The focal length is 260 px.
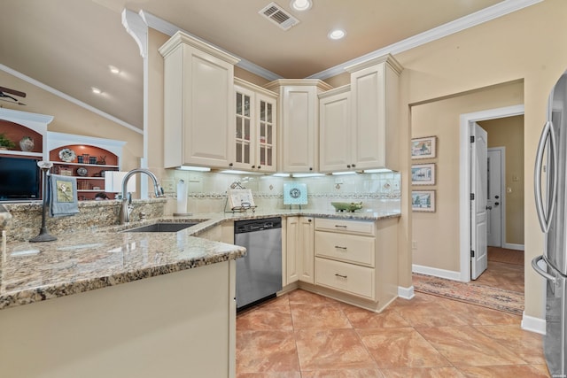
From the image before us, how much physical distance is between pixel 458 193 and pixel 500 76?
5.01 feet

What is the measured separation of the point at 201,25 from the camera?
8.23ft

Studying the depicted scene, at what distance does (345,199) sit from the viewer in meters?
3.30

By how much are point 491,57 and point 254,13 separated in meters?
2.16

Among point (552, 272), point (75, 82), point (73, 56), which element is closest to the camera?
point (552, 272)

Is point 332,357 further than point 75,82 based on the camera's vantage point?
No

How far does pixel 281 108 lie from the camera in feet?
10.5

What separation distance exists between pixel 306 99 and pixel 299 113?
0.19 metres

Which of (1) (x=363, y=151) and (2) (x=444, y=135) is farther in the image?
(2) (x=444, y=135)

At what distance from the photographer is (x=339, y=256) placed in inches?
104

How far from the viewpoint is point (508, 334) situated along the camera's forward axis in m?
2.05

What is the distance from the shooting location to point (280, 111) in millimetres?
3203

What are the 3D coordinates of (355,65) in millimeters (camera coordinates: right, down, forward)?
(764, -1313, 2768)

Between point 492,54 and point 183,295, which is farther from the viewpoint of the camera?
point 492,54

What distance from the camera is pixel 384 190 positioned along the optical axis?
297 cm

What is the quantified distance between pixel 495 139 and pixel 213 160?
570 centimetres

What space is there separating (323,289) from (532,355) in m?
1.65

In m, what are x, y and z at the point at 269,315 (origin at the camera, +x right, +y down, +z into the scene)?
(-0.13, 1.15, 2.38)

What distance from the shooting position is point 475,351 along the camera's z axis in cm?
184

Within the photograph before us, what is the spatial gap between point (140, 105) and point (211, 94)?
218 cm

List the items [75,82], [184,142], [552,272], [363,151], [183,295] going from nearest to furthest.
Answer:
1. [183,295]
2. [552,272]
3. [184,142]
4. [363,151]
5. [75,82]

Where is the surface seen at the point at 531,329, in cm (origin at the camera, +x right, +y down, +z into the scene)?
(198, 112, 209)

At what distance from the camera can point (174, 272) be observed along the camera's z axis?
2.56ft
